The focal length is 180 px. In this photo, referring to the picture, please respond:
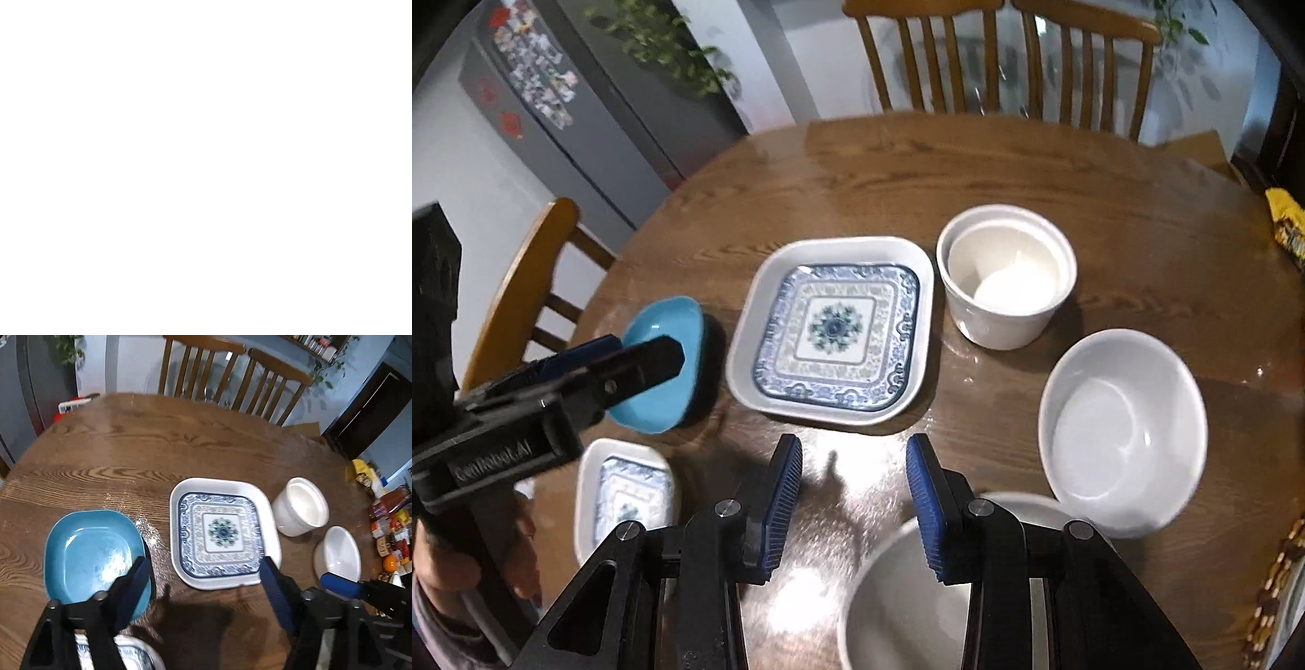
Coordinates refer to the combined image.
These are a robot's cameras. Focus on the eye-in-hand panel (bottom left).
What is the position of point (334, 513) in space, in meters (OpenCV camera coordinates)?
(0.293, 0.021, 0.335)

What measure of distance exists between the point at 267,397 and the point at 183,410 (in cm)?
81.9

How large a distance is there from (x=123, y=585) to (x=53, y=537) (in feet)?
0.52

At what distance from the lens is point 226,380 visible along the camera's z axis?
0.80 meters

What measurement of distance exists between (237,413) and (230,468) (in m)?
0.20

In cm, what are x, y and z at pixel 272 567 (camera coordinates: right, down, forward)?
(4.1, 3.9, 10.0)

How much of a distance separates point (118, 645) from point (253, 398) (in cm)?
115.9

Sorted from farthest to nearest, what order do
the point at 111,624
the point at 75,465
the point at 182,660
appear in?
the point at 75,465 > the point at 182,660 > the point at 111,624

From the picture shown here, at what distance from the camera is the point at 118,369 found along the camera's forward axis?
846mm

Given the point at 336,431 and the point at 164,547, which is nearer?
the point at 164,547

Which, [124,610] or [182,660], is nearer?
[124,610]

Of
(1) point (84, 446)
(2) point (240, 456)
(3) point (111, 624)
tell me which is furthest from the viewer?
(2) point (240, 456)

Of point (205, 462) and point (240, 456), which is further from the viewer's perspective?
point (240, 456)

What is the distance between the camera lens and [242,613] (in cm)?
18.8

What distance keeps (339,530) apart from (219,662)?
27.7 cm

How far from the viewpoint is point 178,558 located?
20.5 centimetres

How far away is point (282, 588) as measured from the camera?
0.262ft

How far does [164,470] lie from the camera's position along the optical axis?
0.26m

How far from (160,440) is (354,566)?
41.4 centimetres

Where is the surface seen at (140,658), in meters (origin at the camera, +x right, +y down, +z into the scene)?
(-0.068, 0.158, 0.123)

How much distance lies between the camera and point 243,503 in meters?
0.27

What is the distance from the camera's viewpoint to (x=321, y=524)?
0.21 m

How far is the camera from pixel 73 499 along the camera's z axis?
200 mm
